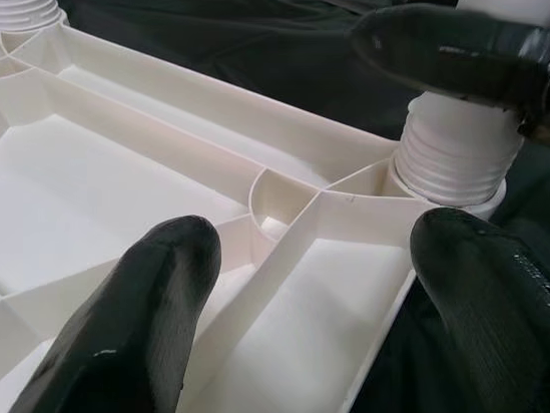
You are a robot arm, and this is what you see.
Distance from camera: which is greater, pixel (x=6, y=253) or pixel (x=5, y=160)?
pixel (x=5, y=160)
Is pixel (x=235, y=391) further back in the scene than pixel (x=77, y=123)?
no
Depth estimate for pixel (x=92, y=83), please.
about 0.290 metres
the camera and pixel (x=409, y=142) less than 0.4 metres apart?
yes
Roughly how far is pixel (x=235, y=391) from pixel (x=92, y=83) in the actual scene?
about 0.239 metres
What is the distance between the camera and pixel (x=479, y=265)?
about 0.072 metres
